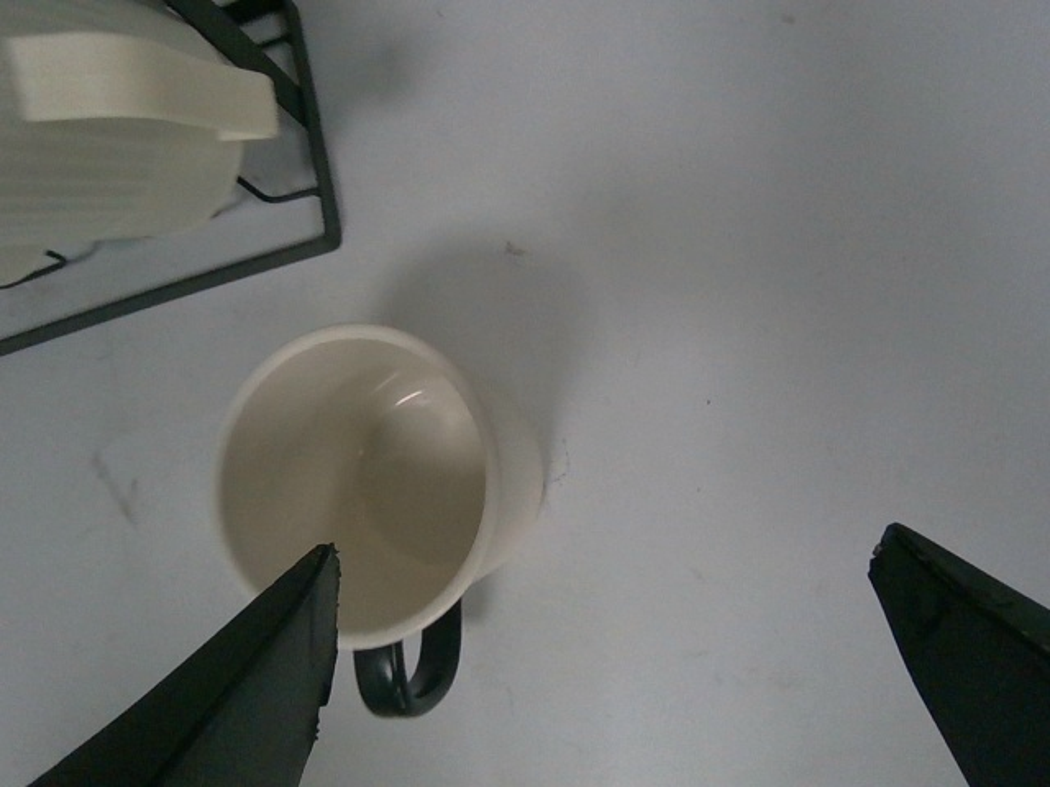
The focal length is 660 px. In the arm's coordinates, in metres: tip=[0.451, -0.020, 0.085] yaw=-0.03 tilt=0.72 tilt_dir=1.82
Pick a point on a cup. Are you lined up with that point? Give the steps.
Cup: at (363, 446)
Going straight down, the gripper lands at: (637, 523)
Error right in the picture ≈ -0.116 m
Error up in the picture ≈ 0.031 m
Picture right, in the arm's axes = (cos(yaw), sin(yaw)) = (cos(-0.03), sin(-0.03)) = (1.000, -0.030)
Picture up, in the arm's axes = (-sin(yaw), cos(yaw)) = (0.030, 1.000)
Move = error right × picture right + error up × picture up = -0.116 × (1.000, -0.030) + 0.031 × (0.030, 1.000) = (-0.115, 0.034) m
Target = tip + move = (0.451, -0.020) + (-0.115, 0.034) = (0.336, 0.014) m
Length of the move = √((-0.115)² + 0.034²) = 0.120 m
Lined up (within 0.02 m)? 0.120 ≥ 0.02, so no
